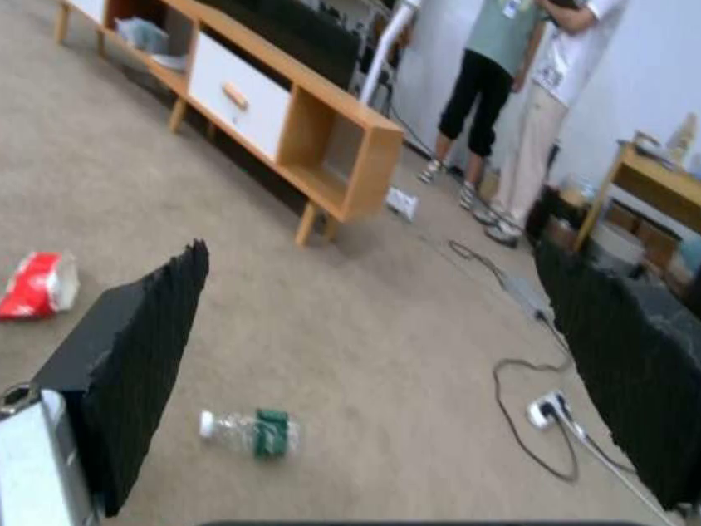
Operator: What's the camera-distance offset of the point at [115, 235] beyond the bottle located at [254, 433]? [m] Just the number.
Robot: 0.3
Operator: Let me know the depth of the point at [453, 351]. [m] Just the number.
Robot: 1.3
Operator: What's the camera depth reading for the point at [582, 41]? [m] Just the number.
Robot: 2.5
